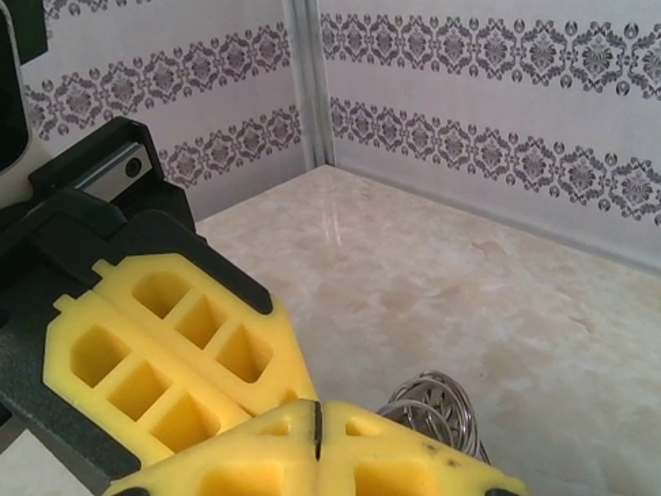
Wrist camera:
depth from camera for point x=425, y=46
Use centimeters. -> 70.2 centimeters
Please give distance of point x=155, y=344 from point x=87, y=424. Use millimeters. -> 20 millimeters
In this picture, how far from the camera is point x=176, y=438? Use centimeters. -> 10.7 centimeters
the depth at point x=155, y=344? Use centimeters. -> 11.1 centimeters
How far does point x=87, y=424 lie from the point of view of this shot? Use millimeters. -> 100 millimeters
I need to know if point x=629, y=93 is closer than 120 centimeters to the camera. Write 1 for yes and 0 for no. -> 1
